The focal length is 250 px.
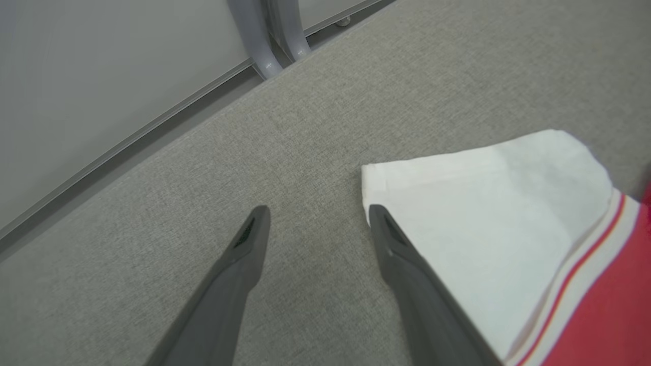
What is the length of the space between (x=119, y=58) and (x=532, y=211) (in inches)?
20.12

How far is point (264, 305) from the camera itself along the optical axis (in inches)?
5.32

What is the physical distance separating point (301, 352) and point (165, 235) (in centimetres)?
10.3

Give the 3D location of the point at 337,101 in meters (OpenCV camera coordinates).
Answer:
(0.008, -0.064, 0.172)

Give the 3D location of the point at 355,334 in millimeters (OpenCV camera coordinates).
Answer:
(16, 75, 132)

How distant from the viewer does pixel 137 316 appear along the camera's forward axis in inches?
5.25

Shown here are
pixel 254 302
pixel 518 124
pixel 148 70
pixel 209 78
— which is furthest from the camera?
pixel 209 78

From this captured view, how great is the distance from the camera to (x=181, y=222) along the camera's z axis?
0.15 m

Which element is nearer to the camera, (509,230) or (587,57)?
(509,230)

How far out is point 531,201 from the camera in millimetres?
140

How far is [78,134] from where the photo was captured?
1.272ft

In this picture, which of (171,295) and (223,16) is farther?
(223,16)

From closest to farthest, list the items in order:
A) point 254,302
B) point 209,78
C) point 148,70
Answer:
point 254,302 → point 148,70 → point 209,78

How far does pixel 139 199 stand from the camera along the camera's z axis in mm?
155

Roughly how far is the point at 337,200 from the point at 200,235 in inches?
3.31

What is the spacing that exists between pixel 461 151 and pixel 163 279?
7.78 inches

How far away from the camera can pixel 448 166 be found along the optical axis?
0.15 meters

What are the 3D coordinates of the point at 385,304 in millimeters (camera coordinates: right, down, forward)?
(33, 61, 136)

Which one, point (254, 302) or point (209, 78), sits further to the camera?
point (209, 78)

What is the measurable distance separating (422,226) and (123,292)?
175 millimetres

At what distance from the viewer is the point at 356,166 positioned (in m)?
0.16

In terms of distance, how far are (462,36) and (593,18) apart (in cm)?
13.9

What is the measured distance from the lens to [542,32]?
195mm
